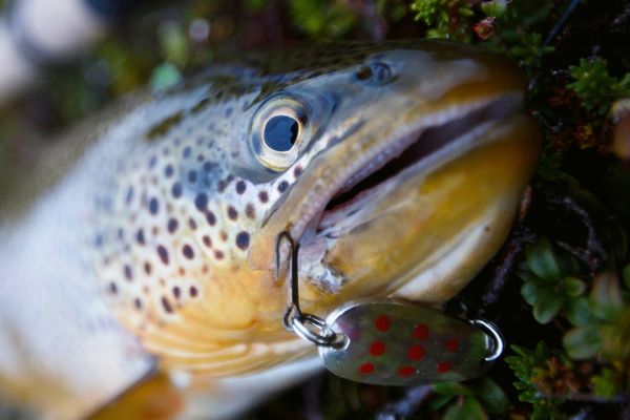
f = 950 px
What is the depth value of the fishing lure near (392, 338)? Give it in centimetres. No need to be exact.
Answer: ~18 centimetres
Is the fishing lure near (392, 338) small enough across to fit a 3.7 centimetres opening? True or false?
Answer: True
